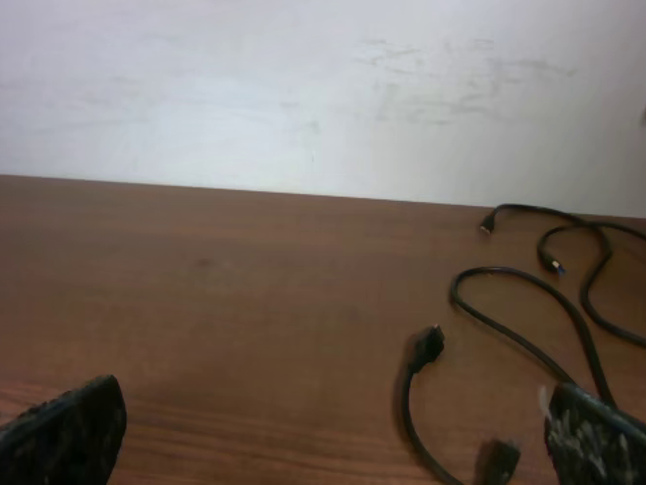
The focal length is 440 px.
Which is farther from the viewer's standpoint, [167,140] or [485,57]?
[167,140]

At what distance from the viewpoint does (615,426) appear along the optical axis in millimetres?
71

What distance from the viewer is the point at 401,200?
0.626m

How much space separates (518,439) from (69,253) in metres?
0.470

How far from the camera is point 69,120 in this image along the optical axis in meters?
0.635

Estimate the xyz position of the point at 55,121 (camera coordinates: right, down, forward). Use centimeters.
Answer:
(-38.4, -17.4, 63.9)

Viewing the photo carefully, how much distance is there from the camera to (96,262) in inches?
18.51

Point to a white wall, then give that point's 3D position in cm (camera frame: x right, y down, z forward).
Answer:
(315,81), at (-0.9, -20.8, 56.4)

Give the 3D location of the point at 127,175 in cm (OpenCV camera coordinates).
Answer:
(-29.3, -10.0, 66.6)

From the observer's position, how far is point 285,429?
0.291 metres

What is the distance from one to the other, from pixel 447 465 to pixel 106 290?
339 millimetres

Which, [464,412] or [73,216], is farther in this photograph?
[73,216]

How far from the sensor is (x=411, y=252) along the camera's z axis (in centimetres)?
49.9

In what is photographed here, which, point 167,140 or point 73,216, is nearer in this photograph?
point 73,216

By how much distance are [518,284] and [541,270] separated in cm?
4.6

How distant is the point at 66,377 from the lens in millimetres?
330

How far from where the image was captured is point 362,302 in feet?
1.362

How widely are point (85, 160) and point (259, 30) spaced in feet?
1.092
